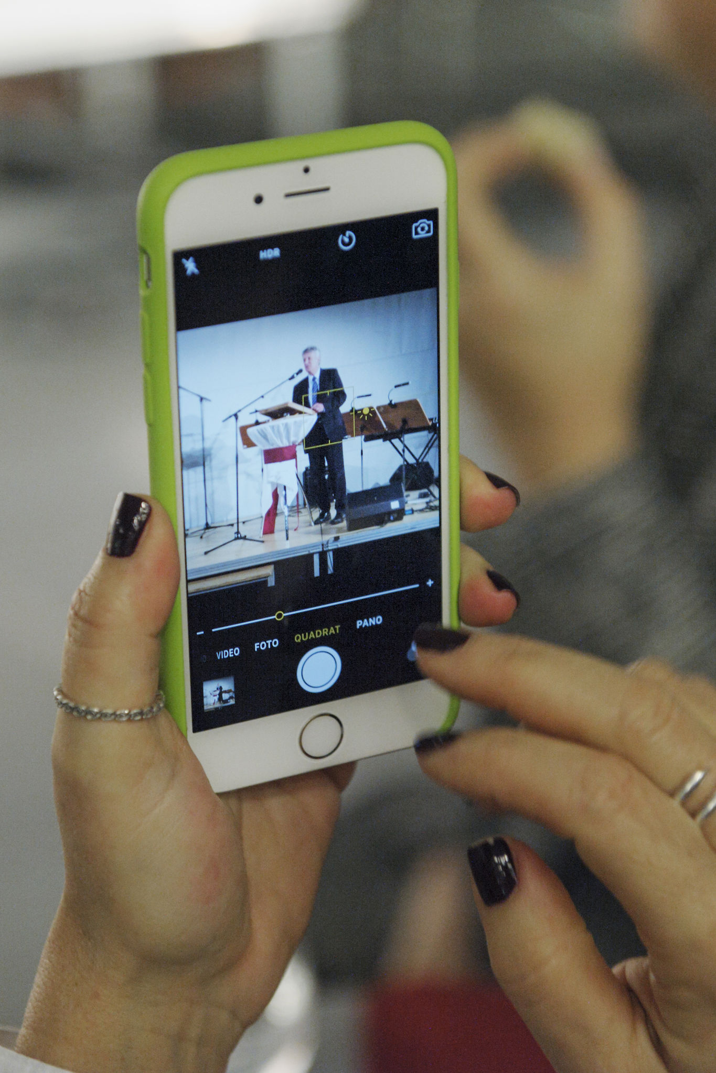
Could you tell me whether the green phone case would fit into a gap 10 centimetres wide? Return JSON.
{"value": true}
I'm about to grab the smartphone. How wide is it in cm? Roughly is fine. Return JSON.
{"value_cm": 7}
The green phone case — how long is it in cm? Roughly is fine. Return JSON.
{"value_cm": 13}
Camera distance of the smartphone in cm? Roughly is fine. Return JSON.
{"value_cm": 35}
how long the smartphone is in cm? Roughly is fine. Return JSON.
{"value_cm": 14}
